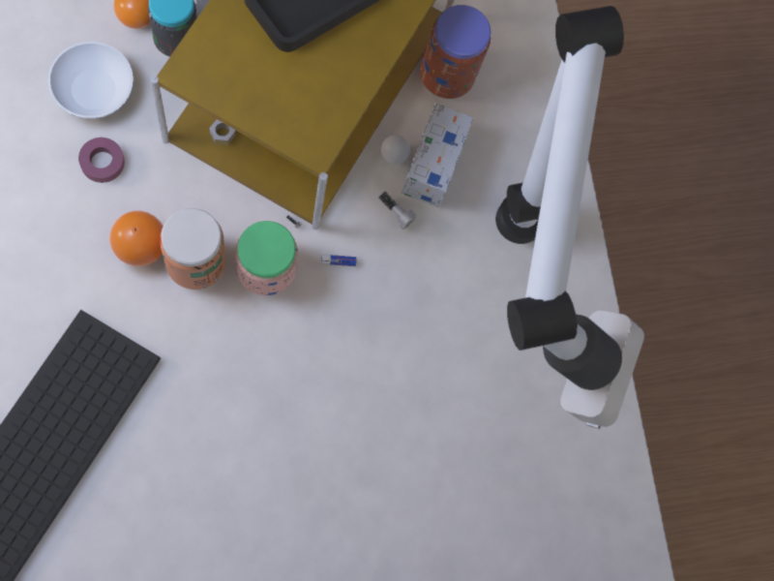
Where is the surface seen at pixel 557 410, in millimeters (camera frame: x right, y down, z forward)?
(243, 170, 1657)

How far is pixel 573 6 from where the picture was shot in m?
2.667

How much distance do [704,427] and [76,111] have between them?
1.452m

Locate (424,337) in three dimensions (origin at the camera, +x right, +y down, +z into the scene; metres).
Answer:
(0.053, 0.067, 1.664)

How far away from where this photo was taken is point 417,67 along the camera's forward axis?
1776 mm

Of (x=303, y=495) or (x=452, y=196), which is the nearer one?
(x=303, y=495)

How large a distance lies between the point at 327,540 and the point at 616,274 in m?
1.156

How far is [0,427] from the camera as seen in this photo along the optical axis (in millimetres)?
1553

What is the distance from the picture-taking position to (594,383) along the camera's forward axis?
132.7cm

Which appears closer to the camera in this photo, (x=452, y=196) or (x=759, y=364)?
(x=452, y=196)

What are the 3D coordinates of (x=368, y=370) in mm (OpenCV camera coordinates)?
(-27, 113, 1643)

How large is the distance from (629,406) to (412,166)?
46.4cm

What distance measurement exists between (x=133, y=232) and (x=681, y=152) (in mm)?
1446

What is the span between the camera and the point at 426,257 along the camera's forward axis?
66.79 inches

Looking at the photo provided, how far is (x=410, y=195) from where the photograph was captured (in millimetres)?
1710

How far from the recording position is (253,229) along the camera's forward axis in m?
1.579

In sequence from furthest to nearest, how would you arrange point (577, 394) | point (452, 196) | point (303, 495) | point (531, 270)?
point (452, 196) > point (303, 495) > point (577, 394) > point (531, 270)

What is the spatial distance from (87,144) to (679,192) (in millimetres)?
1408

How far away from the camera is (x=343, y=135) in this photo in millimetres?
1512

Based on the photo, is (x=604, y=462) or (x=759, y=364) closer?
(x=604, y=462)

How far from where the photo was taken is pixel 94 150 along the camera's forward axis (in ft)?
5.477

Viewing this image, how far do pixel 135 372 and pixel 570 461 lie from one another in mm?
618

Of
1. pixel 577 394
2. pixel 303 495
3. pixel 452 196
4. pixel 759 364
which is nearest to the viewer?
pixel 577 394
